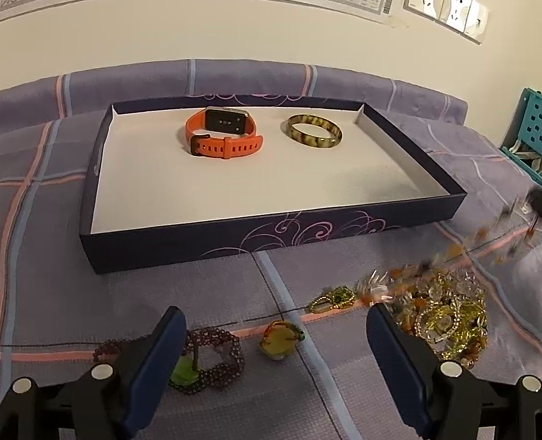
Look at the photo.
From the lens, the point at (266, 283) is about 17.2 cm away.
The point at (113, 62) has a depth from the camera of 30.9 cm.
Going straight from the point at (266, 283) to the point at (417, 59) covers 51.6 cm.
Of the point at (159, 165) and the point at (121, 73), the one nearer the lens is the point at (159, 165).
